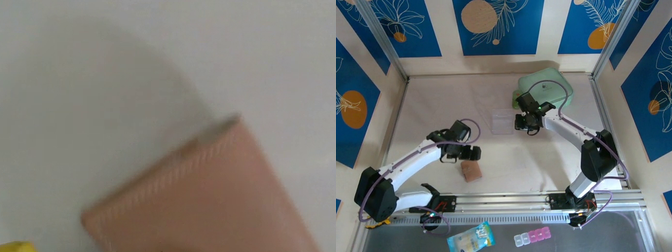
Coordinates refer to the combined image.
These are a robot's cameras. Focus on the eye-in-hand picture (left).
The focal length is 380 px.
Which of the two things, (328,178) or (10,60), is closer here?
(10,60)

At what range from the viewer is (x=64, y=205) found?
0.163 meters

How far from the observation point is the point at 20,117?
154mm

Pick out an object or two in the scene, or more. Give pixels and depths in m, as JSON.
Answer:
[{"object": "holder", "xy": [218, 240], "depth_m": 0.155}]

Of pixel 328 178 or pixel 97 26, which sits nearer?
pixel 97 26

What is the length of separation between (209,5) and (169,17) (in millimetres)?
16

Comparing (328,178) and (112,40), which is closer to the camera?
(112,40)

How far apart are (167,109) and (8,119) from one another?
61 millimetres

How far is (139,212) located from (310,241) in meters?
0.074

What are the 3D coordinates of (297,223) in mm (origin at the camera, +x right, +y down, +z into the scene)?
(54, 41, 156)

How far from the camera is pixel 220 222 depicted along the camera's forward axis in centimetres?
15.3

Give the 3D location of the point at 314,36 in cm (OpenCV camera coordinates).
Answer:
(6.1, -3.8, 15.4)

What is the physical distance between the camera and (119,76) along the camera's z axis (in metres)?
0.152

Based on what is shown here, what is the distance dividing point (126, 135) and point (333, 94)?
0.297 ft

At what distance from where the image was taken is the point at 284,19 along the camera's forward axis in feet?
0.496

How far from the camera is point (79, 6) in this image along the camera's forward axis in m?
0.145

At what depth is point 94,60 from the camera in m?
0.150

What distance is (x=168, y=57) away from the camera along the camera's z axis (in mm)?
152
